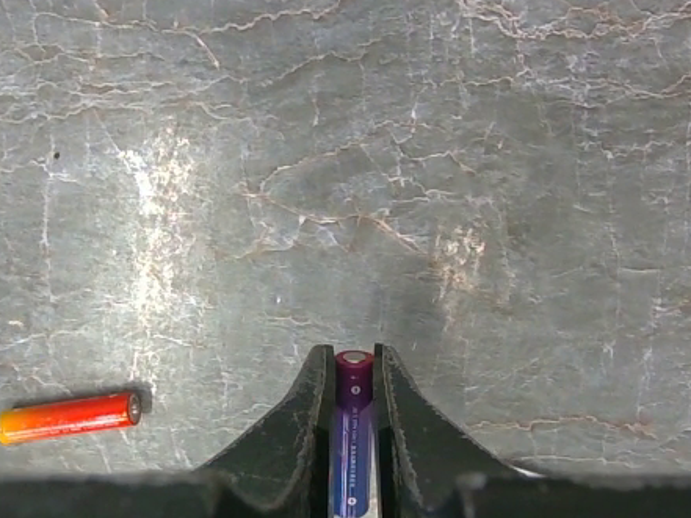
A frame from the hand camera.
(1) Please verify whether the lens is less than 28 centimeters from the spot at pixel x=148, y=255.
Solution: yes
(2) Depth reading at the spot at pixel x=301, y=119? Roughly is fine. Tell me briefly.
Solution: The z-distance from the camera to the spot at pixel x=301, y=119 is 18 centimeters.
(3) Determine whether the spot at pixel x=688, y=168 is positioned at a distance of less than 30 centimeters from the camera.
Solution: yes
